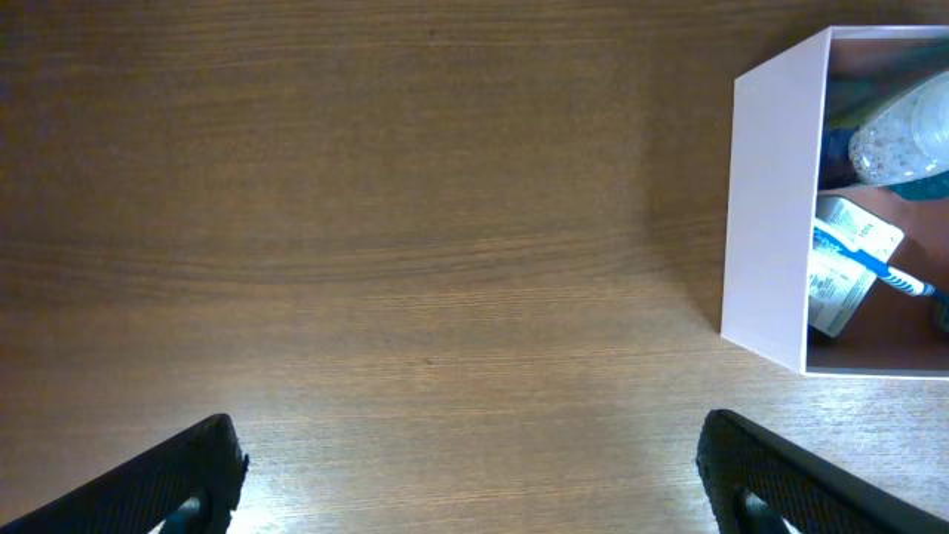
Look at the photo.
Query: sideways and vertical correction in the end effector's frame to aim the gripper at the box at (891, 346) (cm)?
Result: Shift 30.2 cm to the right and 13.1 cm down.
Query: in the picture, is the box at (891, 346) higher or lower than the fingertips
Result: In the picture, the box at (891, 346) appears higher than the fingertips.
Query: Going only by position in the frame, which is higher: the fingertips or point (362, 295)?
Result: Point (362, 295) is higher in the frame.
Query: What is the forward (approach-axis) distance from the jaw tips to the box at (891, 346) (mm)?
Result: Still 216 mm.
